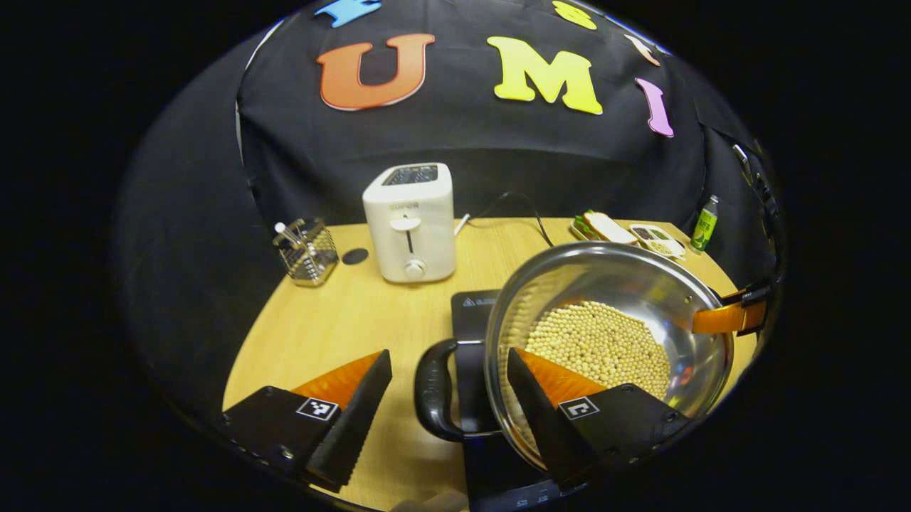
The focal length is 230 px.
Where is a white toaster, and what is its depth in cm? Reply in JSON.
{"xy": [409, 212], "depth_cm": 25.9}
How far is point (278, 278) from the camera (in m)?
0.55
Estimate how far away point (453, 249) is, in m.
0.33
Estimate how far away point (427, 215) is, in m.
0.27
